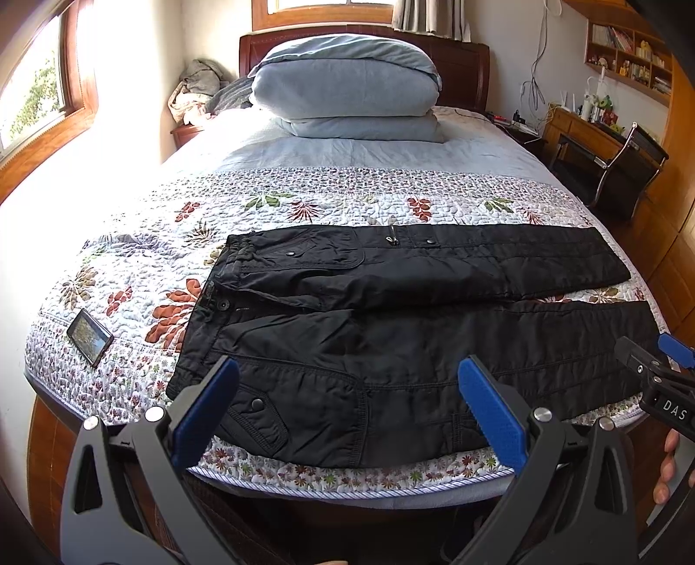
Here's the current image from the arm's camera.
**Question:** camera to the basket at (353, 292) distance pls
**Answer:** No basket in this image

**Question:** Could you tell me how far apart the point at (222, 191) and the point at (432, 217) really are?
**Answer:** 568 mm

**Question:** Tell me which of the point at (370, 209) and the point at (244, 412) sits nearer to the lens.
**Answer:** The point at (244, 412)

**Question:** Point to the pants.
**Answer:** (391, 348)

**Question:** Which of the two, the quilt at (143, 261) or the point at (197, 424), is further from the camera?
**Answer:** The quilt at (143, 261)

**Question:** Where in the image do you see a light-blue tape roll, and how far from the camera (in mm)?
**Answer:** Not found

